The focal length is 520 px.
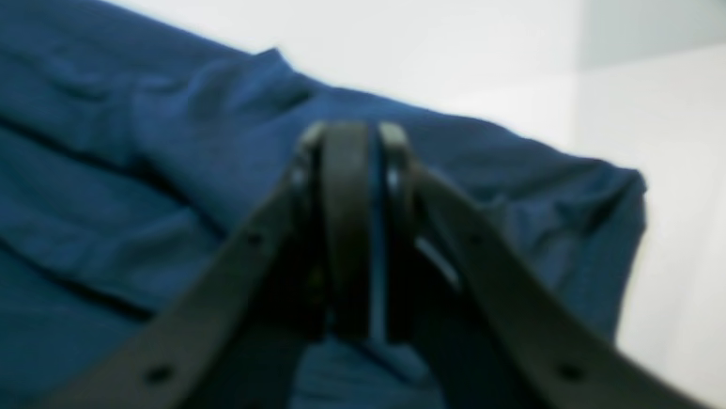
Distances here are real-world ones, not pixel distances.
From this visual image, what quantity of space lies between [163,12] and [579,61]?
24.0cm

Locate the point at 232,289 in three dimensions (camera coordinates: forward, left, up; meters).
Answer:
(0.073, 0.018, -0.012)

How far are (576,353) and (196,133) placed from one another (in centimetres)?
19.3

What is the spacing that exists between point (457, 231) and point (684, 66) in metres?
0.330

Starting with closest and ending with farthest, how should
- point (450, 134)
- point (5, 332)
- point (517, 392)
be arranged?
1. point (517, 392)
2. point (5, 332)
3. point (450, 134)

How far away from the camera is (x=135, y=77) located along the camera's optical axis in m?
0.229

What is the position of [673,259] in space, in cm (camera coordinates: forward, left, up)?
(29.4, -17.9, -3.1)

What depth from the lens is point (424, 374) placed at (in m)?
0.241

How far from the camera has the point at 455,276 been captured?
0.259 ft

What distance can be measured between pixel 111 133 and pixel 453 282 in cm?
19.5

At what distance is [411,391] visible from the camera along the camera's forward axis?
238mm

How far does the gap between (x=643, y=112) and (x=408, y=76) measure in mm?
153

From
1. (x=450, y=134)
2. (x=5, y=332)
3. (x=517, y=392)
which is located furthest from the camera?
(x=450, y=134)

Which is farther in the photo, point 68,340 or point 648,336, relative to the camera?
point 648,336

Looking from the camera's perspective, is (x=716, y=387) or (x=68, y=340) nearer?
(x=68, y=340)

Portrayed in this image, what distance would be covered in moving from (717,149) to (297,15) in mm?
273

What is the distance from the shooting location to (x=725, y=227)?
1.012ft

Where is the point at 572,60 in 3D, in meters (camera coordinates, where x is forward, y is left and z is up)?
(0.312, -0.128, 0.088)

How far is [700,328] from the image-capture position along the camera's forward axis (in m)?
0.286

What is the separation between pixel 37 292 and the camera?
0.211 m

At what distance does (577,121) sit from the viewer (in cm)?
30.2

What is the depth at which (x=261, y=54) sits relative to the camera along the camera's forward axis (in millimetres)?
249

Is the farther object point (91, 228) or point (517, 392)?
point (91, 228)
